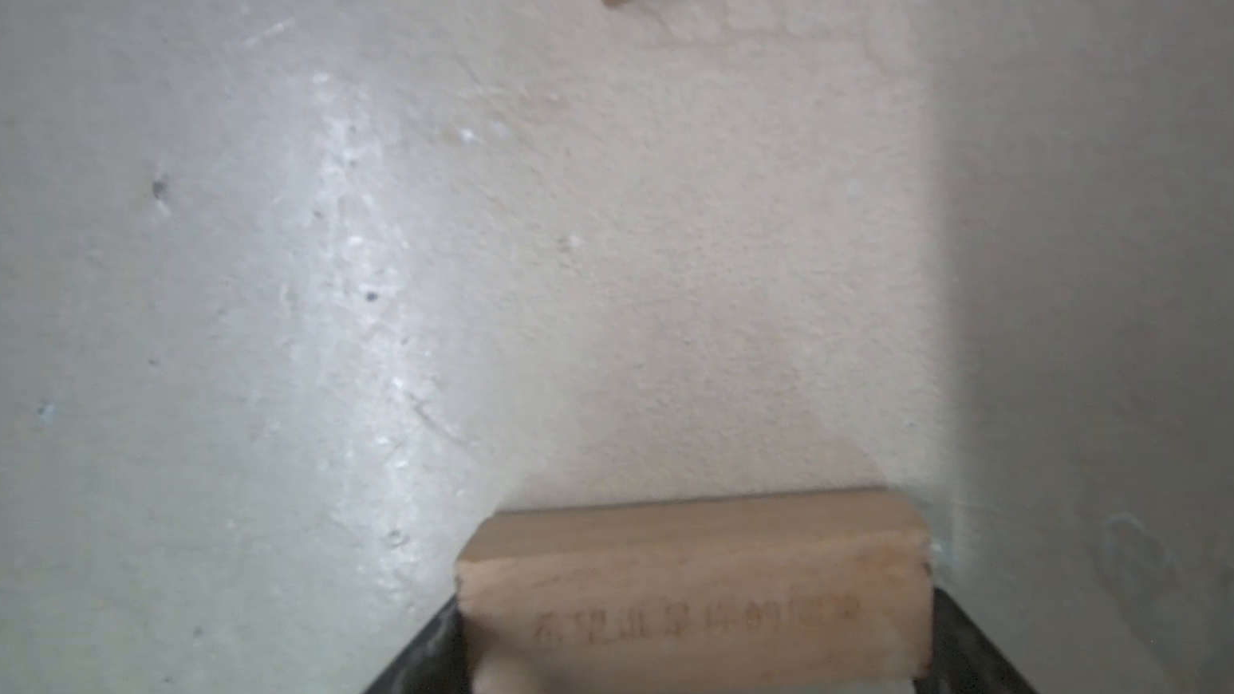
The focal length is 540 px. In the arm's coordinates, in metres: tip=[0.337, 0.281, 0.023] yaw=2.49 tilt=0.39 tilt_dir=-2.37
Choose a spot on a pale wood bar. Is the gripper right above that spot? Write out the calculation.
Pale wood bar: pixel (691, 601)
Spot straight below the gripper: (689, 632)
Error right in the image ≈ 0.000 m
Error up in the image ≈ 0.010 m
Image right, in the arm's axes = (cos(yaw), sin(yaw)) = (cos(2.49), sin(2.49)) = (-0.795, 0.606)
Image up, in the arm's axes = (-sin(yaw), cos(yaw)) = (-0.606, -0.795)
Move = error right · image right + error up · image up = 0.000 · (-0.795, 0.606) + 0.010 · (-0.606, -0.795) = (-0.006, -0.008) m
New position = tip + move = (0.337, 0.281) + (-0.006, -0.008) = (0.331, 0.273) m
Length of the move = √((-0.006)² + (-0.008)²) = 0.010 m
Lined up (within 0.02 m)? 0.010 < 0.02, so yes
